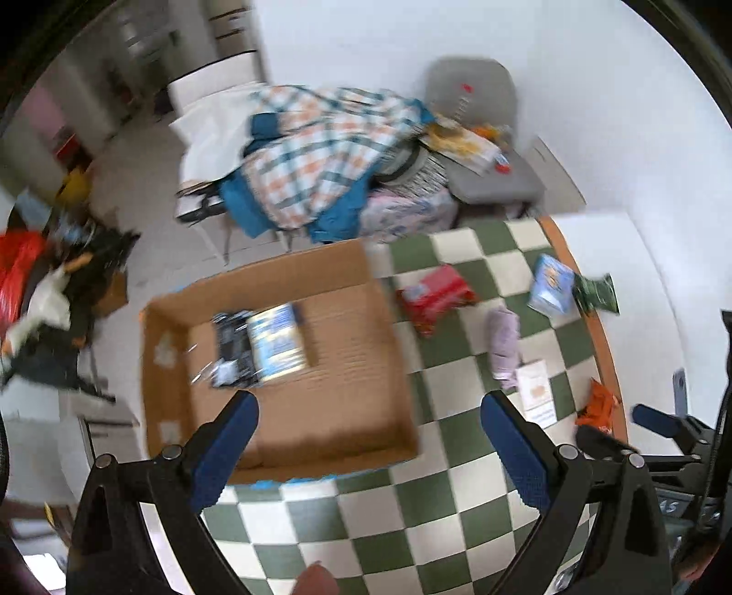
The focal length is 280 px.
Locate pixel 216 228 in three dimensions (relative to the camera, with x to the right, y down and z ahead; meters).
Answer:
(-0.842, -0.457, 1.333)

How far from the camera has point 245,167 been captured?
0.754m

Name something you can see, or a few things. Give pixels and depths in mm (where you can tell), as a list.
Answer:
- cardboard box (393,351)
- dark green sachet (596,293): 362 mm

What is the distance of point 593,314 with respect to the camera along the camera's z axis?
1.292ft

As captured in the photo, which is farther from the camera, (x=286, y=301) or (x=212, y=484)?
(x=286, y=301)

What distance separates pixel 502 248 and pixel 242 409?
1.526 ft

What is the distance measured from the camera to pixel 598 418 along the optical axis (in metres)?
0.304

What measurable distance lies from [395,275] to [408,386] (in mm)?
205

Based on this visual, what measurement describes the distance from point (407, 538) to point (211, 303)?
435mm

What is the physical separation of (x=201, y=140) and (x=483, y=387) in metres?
1.222

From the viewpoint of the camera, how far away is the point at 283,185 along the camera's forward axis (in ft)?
2.585

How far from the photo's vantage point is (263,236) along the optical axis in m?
1.294

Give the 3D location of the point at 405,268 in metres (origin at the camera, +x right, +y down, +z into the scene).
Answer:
(0.056, -0.066, 0.427)

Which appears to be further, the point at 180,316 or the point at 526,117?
the point at 526,117

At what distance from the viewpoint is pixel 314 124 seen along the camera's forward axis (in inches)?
29.63

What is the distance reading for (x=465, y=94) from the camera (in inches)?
30.44

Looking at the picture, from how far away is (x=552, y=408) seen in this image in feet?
1.105

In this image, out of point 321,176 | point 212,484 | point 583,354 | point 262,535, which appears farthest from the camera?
point 321,176
